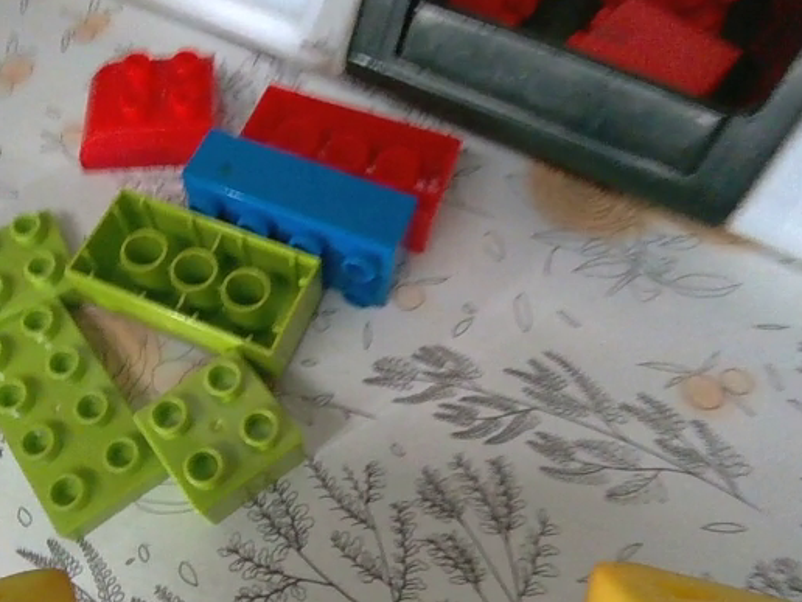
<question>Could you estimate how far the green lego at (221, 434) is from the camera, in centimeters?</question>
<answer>I'd estimate 15.1 cm.</answer>
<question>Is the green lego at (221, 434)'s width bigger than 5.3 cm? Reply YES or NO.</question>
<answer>NO</answer>
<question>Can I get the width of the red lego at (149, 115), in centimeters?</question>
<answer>Close to 4.3 cm.</answer>
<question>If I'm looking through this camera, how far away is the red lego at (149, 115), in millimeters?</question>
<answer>Estimated at 193 mm.</answer>
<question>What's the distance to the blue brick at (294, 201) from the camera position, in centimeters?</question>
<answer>The blue brick at (294, 201) sits about 16.3 cm away.</answer>
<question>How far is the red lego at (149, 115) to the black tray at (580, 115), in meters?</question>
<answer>Around 0.130 m.</answer>
